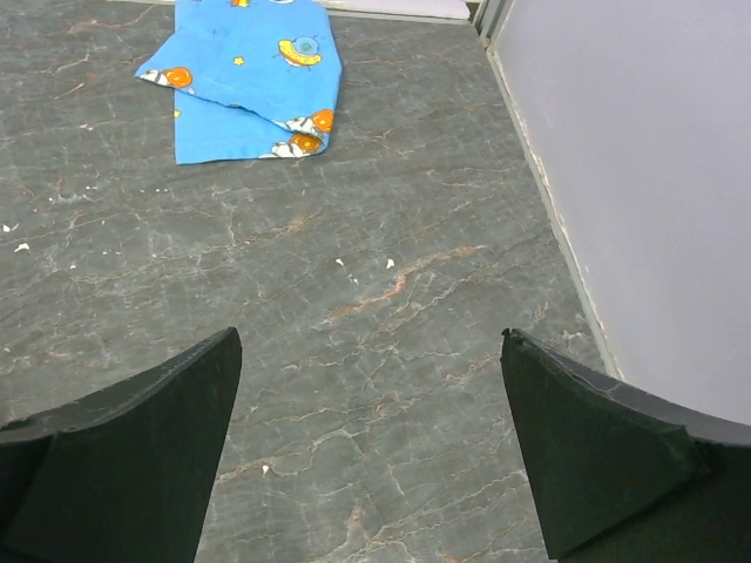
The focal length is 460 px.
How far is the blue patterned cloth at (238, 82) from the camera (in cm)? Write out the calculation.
Actual size ≈ 19.8 cm
Endpoints: (154, 82), (338, 82)
Apparent size = 338 - 154 = 184 px
Depth = focal length * actual size / apparent size = 460 * 19.8 / 184 = 49.5 cm
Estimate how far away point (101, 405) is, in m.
0.09
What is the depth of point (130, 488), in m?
0.08
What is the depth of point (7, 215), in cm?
39.2
